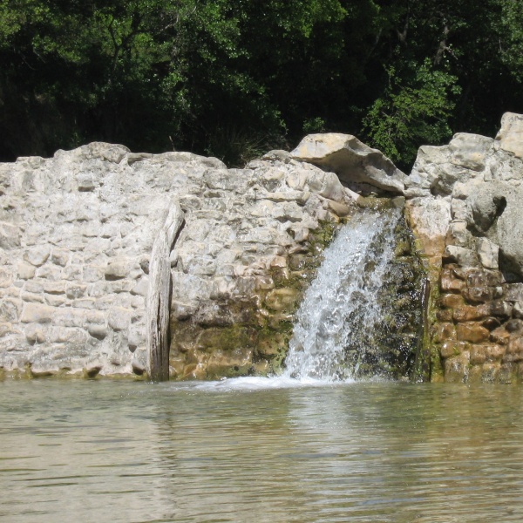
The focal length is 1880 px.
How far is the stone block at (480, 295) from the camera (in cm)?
1734.5
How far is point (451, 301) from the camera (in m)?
17.574
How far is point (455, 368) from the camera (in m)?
17.087
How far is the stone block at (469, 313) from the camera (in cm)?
1730.2
